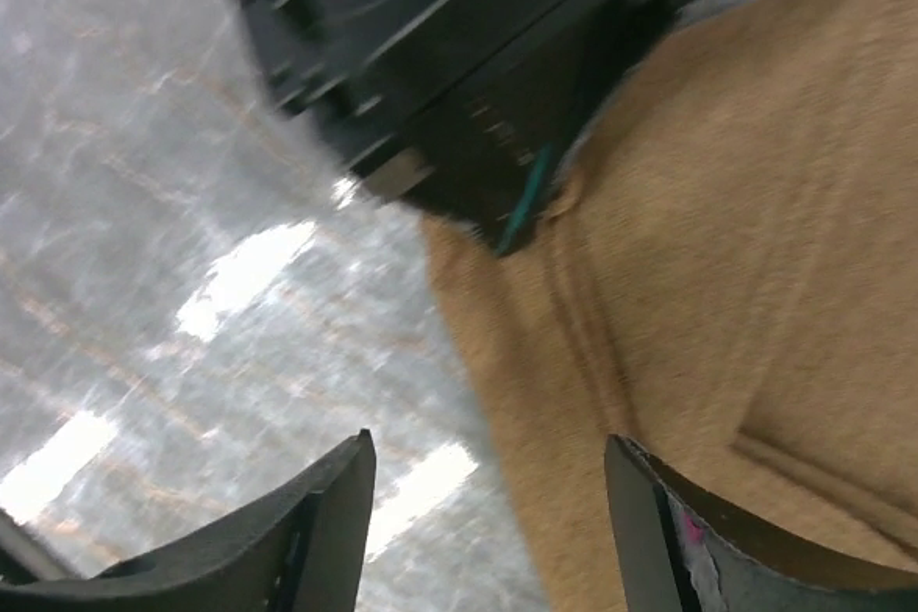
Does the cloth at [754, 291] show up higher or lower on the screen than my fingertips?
In the image, the cloth at [754, 291] appears higher than the fingertips.
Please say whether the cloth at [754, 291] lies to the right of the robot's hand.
Yes.
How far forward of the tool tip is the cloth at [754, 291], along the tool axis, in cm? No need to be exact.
Around 6 cm forward.
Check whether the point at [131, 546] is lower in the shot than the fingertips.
Yes.
